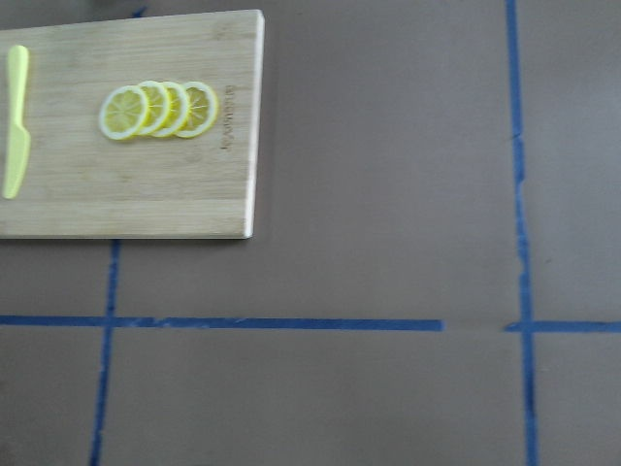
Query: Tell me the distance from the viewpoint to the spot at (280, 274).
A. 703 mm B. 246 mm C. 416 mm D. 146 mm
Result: C
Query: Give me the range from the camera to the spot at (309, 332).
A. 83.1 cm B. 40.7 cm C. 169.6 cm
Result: B
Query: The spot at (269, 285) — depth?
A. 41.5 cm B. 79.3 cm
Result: A
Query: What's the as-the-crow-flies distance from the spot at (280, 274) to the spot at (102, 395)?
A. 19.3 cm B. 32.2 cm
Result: A
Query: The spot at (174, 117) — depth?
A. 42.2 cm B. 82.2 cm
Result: A
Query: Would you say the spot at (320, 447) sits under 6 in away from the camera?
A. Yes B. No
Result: B
